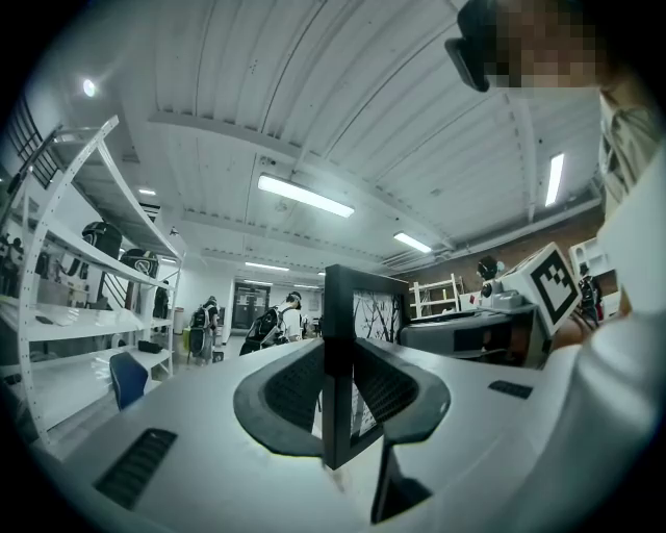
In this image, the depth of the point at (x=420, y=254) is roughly 13 ft.
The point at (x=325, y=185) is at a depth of 7 ft.
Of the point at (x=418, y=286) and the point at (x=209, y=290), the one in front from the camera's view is the point at (x=418, y=286).
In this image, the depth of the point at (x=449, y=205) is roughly 7 ft.
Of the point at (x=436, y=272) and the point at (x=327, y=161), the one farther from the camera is the point at (x=436, y=272).
